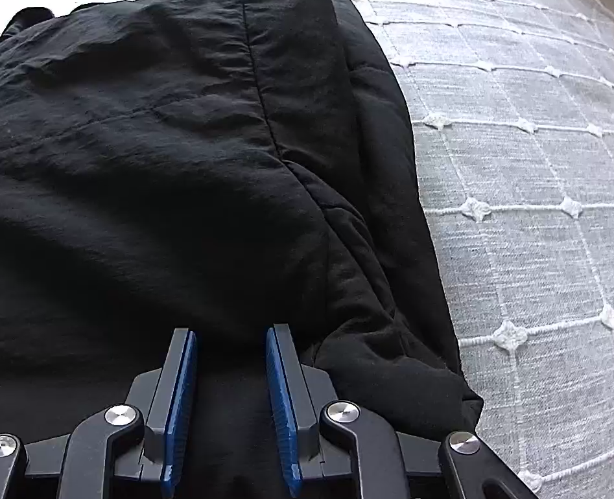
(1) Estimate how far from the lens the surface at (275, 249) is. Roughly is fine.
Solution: About 118 mm
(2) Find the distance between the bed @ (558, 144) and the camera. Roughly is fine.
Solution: About 238 mm
